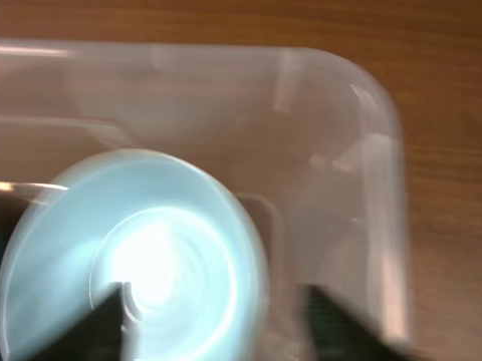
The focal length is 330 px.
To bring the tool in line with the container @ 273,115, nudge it right.
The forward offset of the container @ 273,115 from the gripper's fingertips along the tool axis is 176 mm.
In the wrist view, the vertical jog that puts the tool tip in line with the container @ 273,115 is 12 mm up.
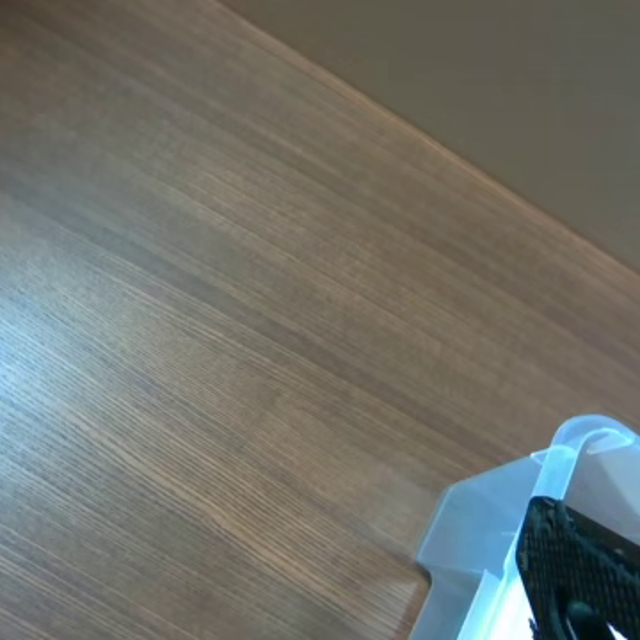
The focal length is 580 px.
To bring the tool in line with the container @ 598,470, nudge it right.
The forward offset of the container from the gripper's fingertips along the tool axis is 171 mm.
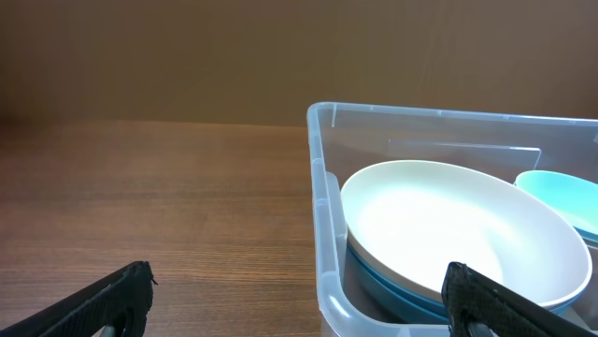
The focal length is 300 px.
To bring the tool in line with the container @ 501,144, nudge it right.
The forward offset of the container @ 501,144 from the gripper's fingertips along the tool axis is 272 mm.
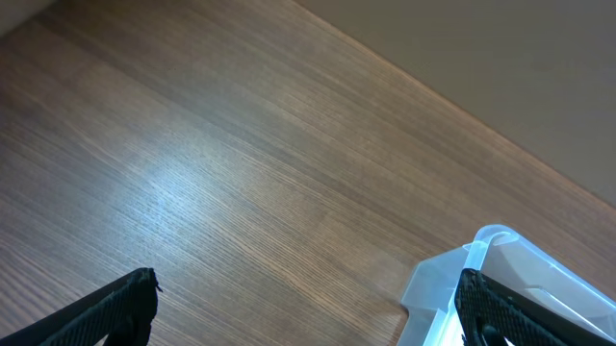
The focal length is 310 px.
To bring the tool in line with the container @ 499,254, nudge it right.
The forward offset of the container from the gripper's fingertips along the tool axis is 171 mm.
